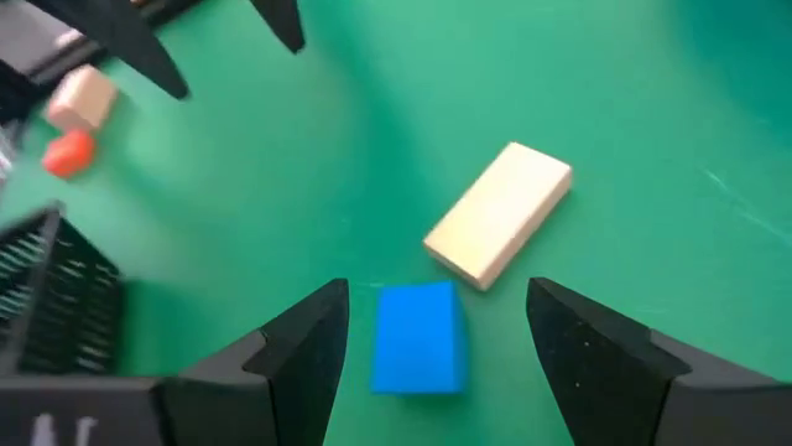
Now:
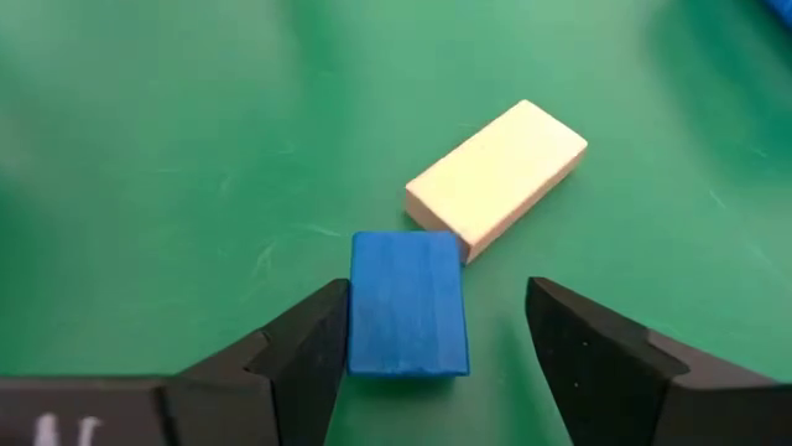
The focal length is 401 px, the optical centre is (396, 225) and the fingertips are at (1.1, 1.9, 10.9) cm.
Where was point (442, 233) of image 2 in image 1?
[442, 282]
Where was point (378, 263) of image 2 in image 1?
[395, 311]
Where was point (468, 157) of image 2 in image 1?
[469, 205]
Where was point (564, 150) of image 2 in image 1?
[550, 179]
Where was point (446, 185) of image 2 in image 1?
[452, 233]
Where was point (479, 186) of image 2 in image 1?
[479, 228]
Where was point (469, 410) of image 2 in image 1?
[494, 413]
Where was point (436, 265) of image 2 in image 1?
[436, 309]
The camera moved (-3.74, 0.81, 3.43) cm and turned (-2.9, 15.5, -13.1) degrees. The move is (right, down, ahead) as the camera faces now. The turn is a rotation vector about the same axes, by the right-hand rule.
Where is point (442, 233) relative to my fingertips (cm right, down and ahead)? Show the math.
Match in image 1: (442, 282)
Lens distortion: small
Without the rotation = (442, 282) rotated by (2.9, -15.5, 13.1) degrees = (322, 258)
Disparity in x = 322 - 442 = -120 px
Pixels from centre = 322 - 396 = -74 px
Depth = (focal length * move right - pixels from centre * move ahead) / disparity = (401 * (-3.74) - (-74) * 3.43) / (-120) = (-1499.74 - (-253.82)) / (-120) = -1245.92 / (-120) = 10.4 cm
Right of the camera = (x - centre x) * depth / focal length = (442 - 396) * 10.4 / 401 = 1.2 cm
Down from the camera = (y - centre y) * depth / focal length = (233 - 225) * 10.4 / 401 = 0.2 cm
From the fingertips = (right, down, depth) - fingertips = (1.2, 0.2, 10.4) - (1.1, 1.9, 10.9) = (0.1, -1.7, -0.5) cm
Between the fingers? maybe
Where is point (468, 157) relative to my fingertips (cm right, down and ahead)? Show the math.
Match in image 1: (469, 205)
Lens distortion: small
Without the rotation = (469, 205) rotated by (2.9, -15.5, 13.1) degrees = (366, 190)
Disparity in x = 366 - 468 = -102 px
Pixels from centre = 366 - 396 = -30 px
Depth = (focal length * move right - pixels from centre * move ahead) / disparity = (401 * (-3.74) - (-30) * 3.43) / (-102) = (-1499.74 - (-102.9)) / (-102) = -1396.84 / (-102) = 13.7 cm
Right of the camera = (x - centre x) * depth / focal length = (468 - 396) * 13.7 / 401 = 2.5 cm
Down from the camera = (y - centre y) * depth / focal length = (157 - 225) * 13.7 / 401 = -2.3 cm
From the fingertips = (right, down, depth) - fingertips = (2.5, -2.3, 13.7) - (1.1, 1.9, 10.9) = (1.4, -4.2, 2.8) cm
Between the fingers? no
